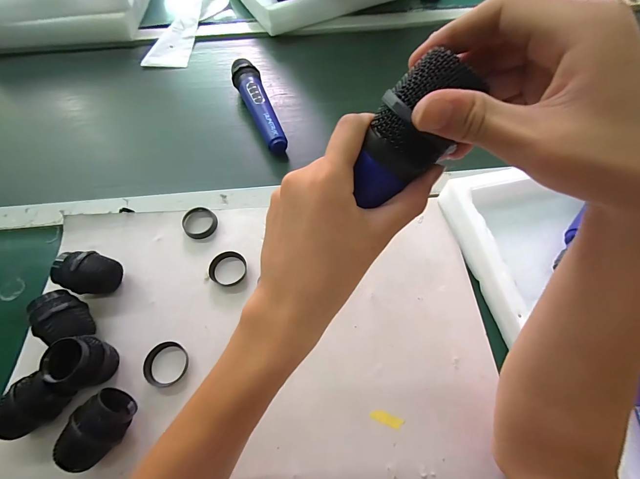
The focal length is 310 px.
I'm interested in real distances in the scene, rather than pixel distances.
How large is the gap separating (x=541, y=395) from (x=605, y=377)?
1.54 inches

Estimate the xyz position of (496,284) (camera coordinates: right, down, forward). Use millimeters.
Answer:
(189, 48, 328)

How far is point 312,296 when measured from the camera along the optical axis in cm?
16.8

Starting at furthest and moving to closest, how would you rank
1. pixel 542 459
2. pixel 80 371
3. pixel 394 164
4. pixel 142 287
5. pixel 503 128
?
1. pixel 142 287
2. pixel 80 371
3. pixel 542 459
4. pixel 394 164
5. pixel 503 128

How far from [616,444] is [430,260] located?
0.721ft

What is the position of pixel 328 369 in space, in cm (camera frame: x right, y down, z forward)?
(0.9, 13.9, 32.7)

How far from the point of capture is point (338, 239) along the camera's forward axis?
0.545ft

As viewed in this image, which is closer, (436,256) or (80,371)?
(80,371)

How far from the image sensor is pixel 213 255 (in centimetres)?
38.8

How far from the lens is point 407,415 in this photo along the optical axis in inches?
11.86

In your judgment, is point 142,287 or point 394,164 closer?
point 394,164

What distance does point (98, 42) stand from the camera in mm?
636

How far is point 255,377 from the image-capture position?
0.17m

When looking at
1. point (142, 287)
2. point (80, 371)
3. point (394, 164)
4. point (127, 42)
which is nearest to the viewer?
point (394, 164)

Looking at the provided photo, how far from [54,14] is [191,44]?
251 mm

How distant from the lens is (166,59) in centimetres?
60.0

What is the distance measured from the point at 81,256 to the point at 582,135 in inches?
17.16

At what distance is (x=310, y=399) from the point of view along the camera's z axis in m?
0.31

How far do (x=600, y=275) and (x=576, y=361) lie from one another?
5.7cm

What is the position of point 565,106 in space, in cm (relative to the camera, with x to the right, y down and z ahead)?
(10.2, -5.5, 12.6)

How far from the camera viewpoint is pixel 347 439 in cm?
29.3

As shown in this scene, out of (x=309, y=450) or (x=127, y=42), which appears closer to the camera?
(x=309, y=450)

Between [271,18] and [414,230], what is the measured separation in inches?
20.21
